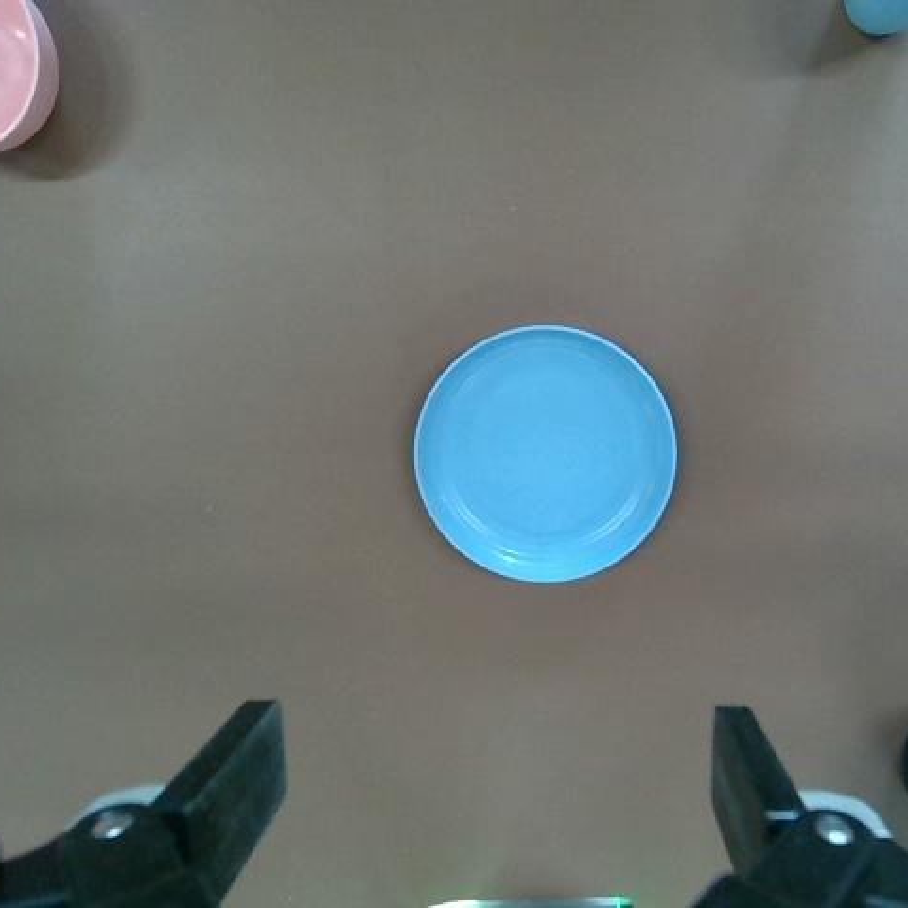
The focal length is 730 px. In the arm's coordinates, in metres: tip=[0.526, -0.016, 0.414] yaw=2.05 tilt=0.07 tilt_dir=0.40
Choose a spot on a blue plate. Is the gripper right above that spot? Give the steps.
Blue plate: pixel (545, 454)
Going straight down, the gripper lands at: (537, 434)
Offset right in the picture ≈ 0.007 m
Offset up in the picture ≈ -0.016 m
Picture right, in the arm's axes = (cos(yaw), sin(yaw)) = (cos(2.05), sin(2.05)) = (-0.461, 0.887)
Picture up, in the arm's axes = (-sin(yaw), cos(yaw)) = (-0.887, -0.461)
Move = offset right · picture right + offset up · picture up = 0.007 · (-0.461, 0.887) + (-0.016) · (-0.887, -0.461) = (0.011, 0.014) m
New position = tip + move = (0.526, -0.016) + (0.011, 0.014) = (0.537, -0.002) m
Length of the move = √(0.011² + 0.014²) = 0.018 m
Lined up (within 0.02 m)? 0.018 < 0.02, so yes
